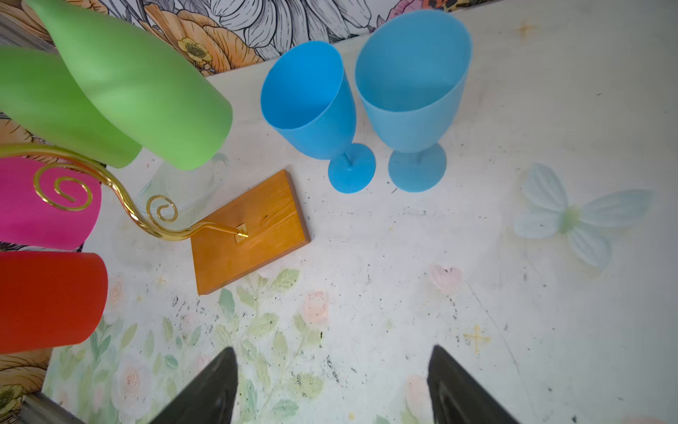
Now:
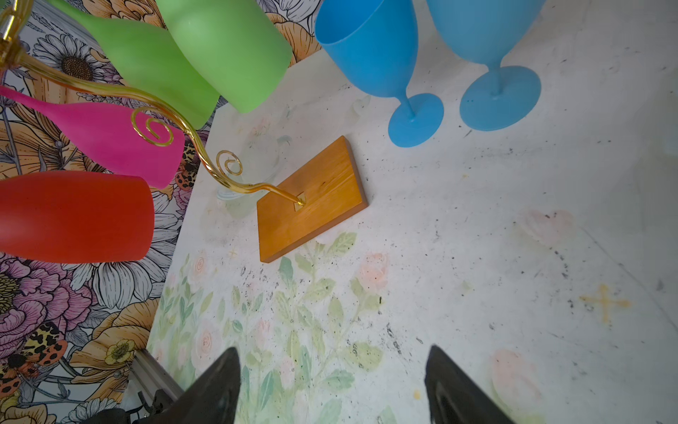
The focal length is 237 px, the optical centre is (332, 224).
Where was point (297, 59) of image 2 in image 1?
[231, 66]
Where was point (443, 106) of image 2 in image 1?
[375, 160]
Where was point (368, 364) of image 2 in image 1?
[310, 393]
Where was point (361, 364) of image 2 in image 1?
[304, 393]
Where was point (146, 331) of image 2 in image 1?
[40, 369]
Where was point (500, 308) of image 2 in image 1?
[413, 342]
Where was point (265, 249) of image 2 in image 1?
[203, 281]
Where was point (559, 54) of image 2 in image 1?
[458, 138]
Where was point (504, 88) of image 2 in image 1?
[421, 157]
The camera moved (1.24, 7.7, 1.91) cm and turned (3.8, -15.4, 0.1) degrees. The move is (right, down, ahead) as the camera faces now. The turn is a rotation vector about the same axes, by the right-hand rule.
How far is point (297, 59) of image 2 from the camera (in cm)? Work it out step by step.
Match in image 1: (231, 66)
Lens distortion: small, but non-square pixels can throw off triangulation
Depth: about 57.5 cm
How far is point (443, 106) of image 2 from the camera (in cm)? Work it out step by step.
Match in image 1: (375, 160)
Lens distortion: small, but non-square pixels can throw off triangulation
Depth: about 30.5 cm
